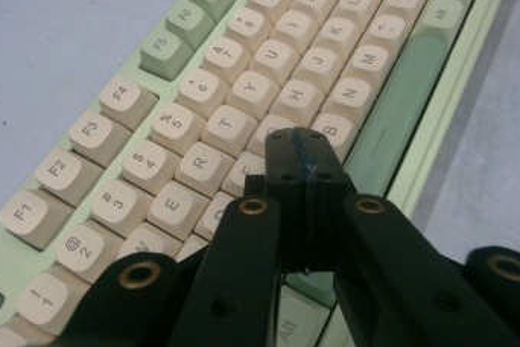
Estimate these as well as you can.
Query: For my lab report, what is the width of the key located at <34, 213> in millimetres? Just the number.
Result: 20
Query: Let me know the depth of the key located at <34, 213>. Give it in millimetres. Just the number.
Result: 118
